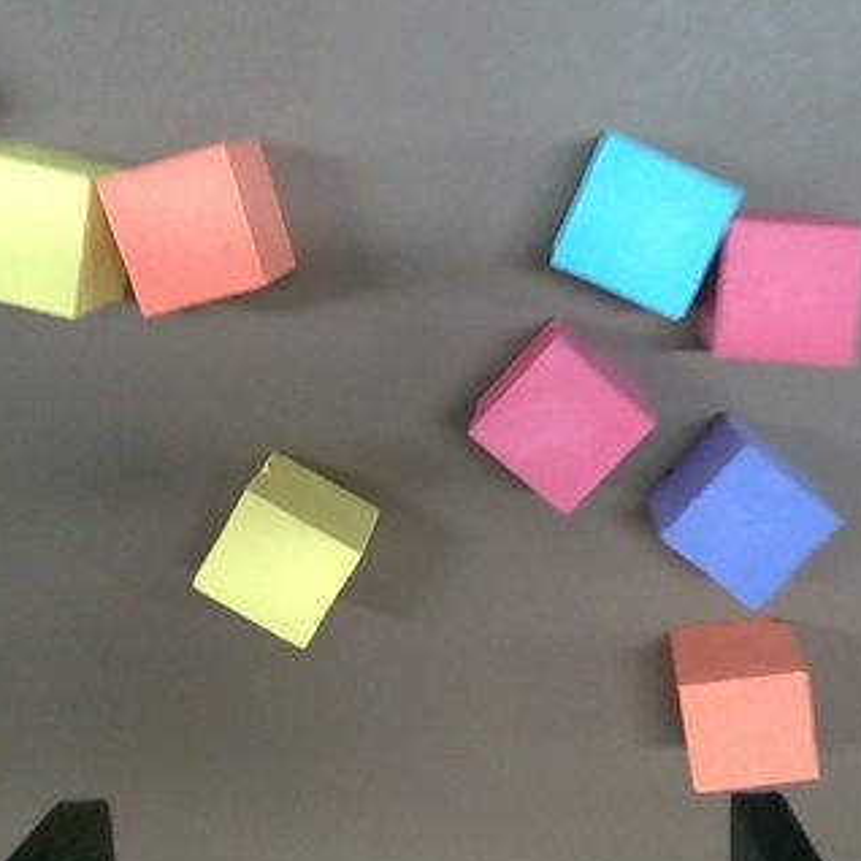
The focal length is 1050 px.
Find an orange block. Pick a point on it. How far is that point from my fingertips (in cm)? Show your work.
Where the fingertips would meet: pixel (424, 808), depth ≈ 16.4 cm
Orange block: pixel (745, 702), depth ≈ 49.3 cm
Forward = object depth − fingertip depth = 49.3 − 16.4 = 32.9 cm
Right of the fingertips ≈ 13.0 cm
Down from the fingertips ≈ 7.0 cm
Straight-line distance = √(forward² + right² + down²) = √(32.9² + 13.0² + 7.0²) = 36.1 cm
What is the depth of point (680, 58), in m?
0.471
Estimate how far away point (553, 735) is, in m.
0.573
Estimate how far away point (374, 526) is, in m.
0.546
